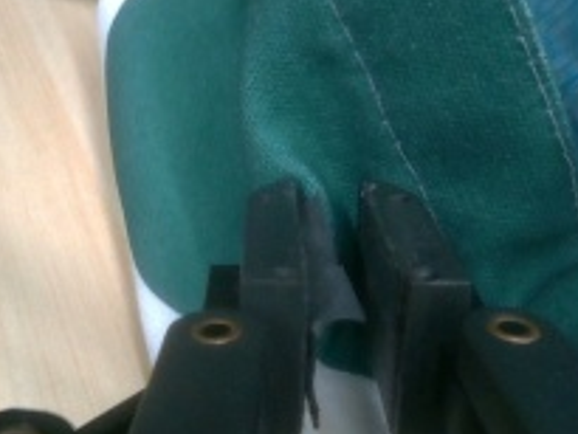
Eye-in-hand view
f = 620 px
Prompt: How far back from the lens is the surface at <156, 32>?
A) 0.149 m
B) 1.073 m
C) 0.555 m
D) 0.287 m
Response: A

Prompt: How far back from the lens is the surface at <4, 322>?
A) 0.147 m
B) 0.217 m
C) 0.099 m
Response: A

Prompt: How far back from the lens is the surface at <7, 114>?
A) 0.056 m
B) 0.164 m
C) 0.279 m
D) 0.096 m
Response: B

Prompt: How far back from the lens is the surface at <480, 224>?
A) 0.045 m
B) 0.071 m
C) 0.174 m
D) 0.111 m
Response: D

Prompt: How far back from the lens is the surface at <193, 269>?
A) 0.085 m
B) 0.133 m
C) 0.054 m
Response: B

